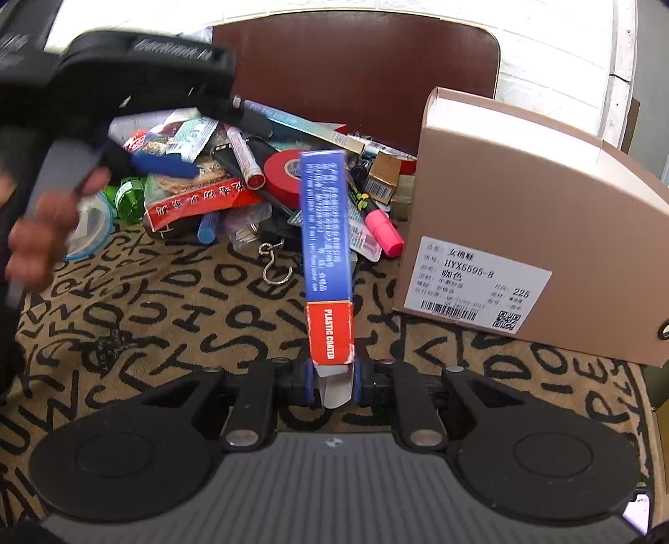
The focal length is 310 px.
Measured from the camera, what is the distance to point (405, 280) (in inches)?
7.14

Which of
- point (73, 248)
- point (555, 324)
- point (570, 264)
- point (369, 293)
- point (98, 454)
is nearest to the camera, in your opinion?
point (98, 454)

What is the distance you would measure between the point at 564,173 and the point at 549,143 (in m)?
0.318

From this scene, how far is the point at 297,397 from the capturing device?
0.089 metres

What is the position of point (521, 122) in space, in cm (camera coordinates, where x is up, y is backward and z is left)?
(20.7, -32.9, -24.8)

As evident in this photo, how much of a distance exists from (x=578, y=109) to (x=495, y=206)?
444 millimetres

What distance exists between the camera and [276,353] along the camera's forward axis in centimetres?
18.2

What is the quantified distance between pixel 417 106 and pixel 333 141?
7.32 inches

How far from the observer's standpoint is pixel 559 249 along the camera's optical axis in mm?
135

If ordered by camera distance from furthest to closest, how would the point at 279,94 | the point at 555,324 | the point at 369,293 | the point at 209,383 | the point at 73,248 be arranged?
the point at 279,94 > the point at 73,248 > the point at 369,293 > the point at 555,324 > the point at 209,383

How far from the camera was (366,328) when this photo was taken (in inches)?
7.82

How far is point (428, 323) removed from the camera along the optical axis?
0.653 ft

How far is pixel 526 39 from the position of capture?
1.011 feet

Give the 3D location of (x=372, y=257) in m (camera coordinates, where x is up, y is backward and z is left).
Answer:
(0.014, -0.240, -0.027)

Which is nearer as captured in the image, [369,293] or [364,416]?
[364,416]

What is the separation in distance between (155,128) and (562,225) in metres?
0.503

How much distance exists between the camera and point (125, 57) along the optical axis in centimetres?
8.2

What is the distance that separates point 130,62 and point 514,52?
50.7 centimetres

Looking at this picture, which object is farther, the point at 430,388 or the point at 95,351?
the point at 95,351

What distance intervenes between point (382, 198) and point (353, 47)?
282 mm

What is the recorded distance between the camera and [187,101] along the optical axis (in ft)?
0.422

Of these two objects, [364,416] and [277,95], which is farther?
[277,95]

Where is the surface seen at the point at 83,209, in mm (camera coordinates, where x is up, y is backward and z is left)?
(77, -267, 295)
